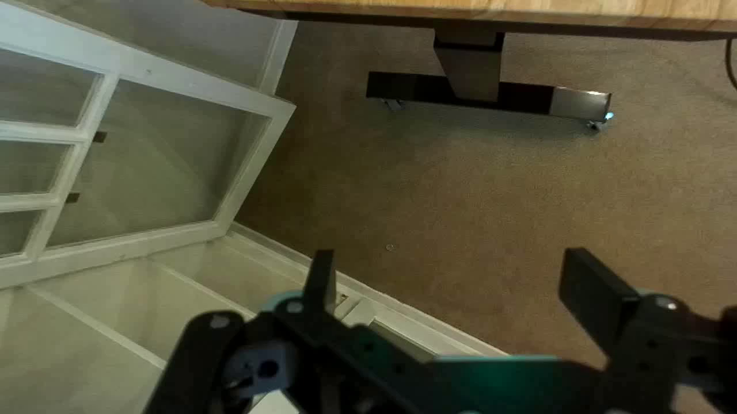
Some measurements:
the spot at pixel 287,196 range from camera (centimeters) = 116.5
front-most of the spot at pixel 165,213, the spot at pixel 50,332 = spot at pixel 50,332
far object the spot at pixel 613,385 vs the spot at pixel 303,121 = spot at pixel 303,121
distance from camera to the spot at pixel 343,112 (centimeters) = 109.3
